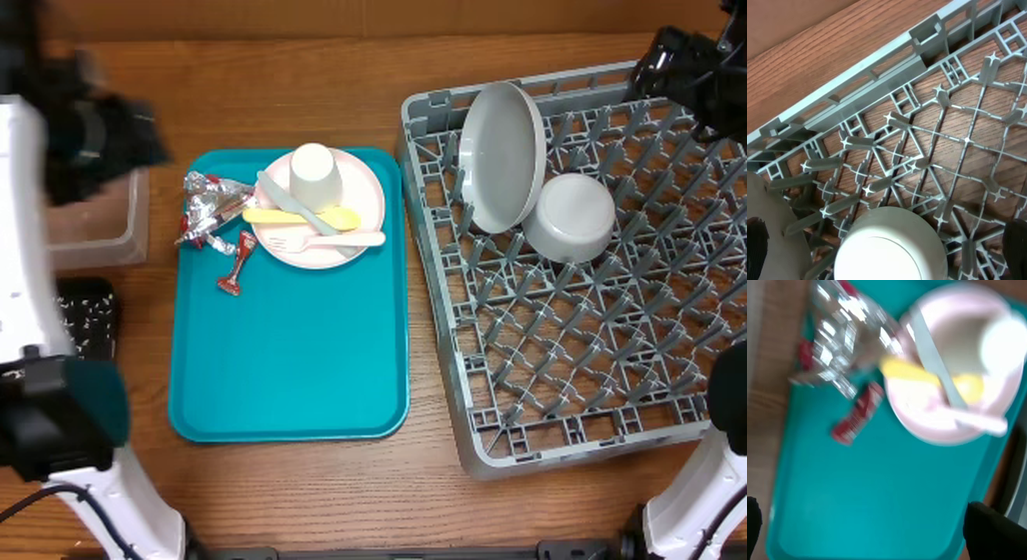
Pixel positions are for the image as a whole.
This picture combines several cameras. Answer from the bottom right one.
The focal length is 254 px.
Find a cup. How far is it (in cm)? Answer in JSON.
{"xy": [1002, 337], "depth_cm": 23.2}
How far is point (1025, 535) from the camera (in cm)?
6.7
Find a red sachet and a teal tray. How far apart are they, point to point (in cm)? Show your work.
Red sachet: pixel (858, 416), depth: about 30.0 cm
Teal tray: pixel (877, 483), depth: about 35.2 cm
Difference across the image: about 9.6 cm
Depth difference = 35.2 - 30.0 = 5.2 cm
Distance = sqrt(difference across the image^2 + depth difference^2) = sqrt(9.6^2 + 5.2^2) = 10.9 cm
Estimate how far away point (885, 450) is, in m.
0.34
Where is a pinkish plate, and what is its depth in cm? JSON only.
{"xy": [954, 368], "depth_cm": 28.6}
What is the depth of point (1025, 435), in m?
0.36
